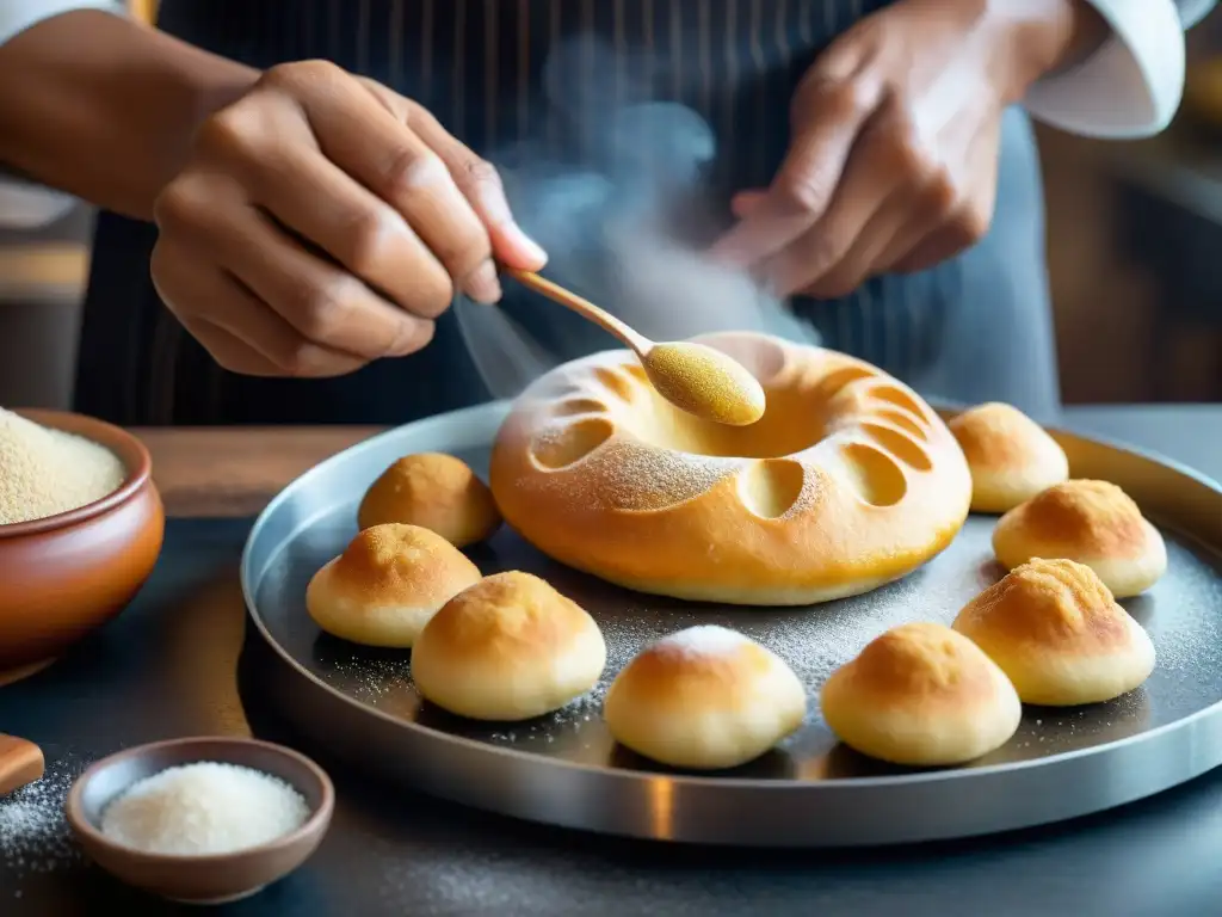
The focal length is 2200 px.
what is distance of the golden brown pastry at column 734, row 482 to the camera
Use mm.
796 mm

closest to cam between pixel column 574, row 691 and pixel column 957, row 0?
Pixel column 574, row 691

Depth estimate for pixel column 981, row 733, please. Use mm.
681 mm

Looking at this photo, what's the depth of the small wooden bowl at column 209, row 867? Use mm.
622 mm

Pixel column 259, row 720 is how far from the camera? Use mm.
734 mm

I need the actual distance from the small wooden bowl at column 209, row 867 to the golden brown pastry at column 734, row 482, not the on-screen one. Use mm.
258 mm

